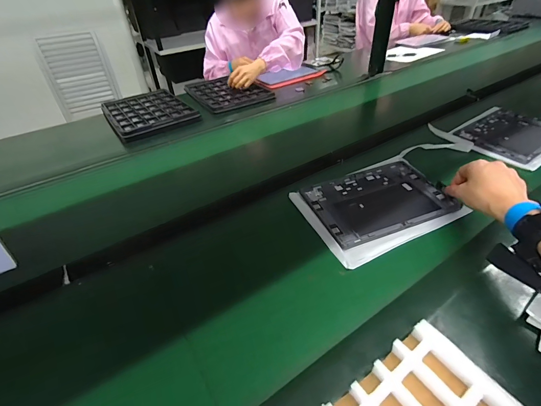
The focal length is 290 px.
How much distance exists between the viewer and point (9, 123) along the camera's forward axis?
183.1 cm

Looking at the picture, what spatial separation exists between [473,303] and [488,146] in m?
0.456

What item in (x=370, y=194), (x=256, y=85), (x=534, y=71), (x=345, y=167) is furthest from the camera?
(x=534, y=71)

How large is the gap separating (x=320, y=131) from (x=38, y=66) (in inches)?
75.02

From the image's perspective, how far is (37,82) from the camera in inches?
74.38

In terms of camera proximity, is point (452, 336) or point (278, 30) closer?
point (452, 336)

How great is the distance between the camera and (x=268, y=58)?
1.029m

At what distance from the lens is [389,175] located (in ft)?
1.996

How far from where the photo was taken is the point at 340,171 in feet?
2.086

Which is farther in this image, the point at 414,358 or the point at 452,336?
the point at 452,336

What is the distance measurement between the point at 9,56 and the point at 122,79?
2.015 feet

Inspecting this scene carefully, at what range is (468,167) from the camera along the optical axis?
18.67 inches

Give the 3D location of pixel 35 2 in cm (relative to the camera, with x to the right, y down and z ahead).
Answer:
(-138.0, -117.6, 170.2)

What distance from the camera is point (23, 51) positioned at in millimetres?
1781

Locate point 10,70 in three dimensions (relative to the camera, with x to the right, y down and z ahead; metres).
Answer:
(-1.588, -0.809, 1.776)

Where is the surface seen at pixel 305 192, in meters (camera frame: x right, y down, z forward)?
(0.069, -0.021, 0.574)

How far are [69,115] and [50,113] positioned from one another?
0.106m

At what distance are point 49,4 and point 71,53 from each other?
271 mm

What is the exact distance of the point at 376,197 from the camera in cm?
56.4

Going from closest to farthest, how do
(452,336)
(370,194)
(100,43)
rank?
(452,336) → (370,194) → (100,43)

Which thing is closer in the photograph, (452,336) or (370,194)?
(452,336)

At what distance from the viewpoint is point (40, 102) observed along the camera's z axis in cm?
191.8

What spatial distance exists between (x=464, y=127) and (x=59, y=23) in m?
2.319
